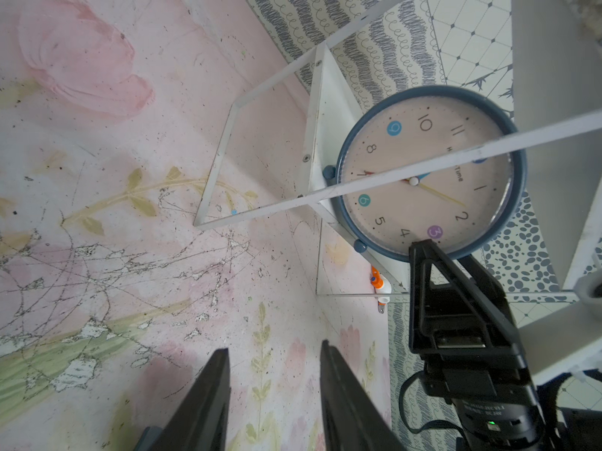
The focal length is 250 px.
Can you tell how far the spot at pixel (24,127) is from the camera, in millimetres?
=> 177 millimetres.
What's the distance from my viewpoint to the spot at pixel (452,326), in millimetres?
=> 198 millimetres.
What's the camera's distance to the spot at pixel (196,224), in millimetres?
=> 294 millimetres.
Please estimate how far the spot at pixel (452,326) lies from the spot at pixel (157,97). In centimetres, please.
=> 35.4 centimetres.
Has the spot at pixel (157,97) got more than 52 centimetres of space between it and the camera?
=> No.
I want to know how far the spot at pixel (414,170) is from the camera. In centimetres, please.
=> 16.4 centimetres.
